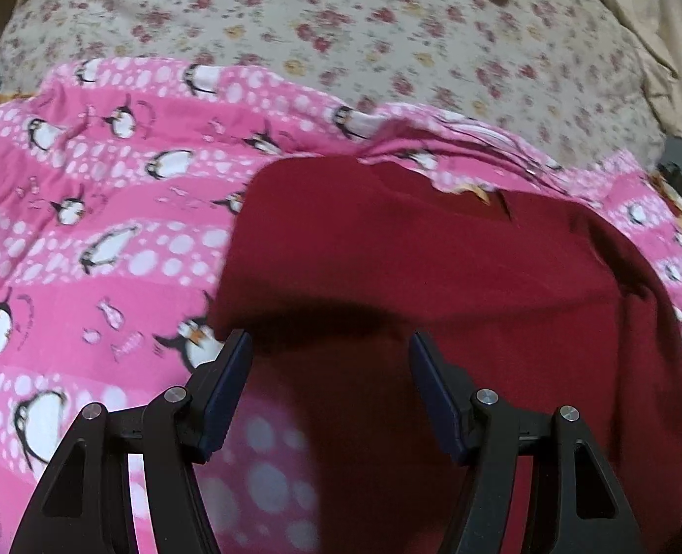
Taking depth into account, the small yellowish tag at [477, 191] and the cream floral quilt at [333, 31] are 10 inches apart.
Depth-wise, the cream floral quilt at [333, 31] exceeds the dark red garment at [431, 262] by 4 inches.
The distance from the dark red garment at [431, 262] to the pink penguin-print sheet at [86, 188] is 13 inches.
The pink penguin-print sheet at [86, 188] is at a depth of 9 inches.
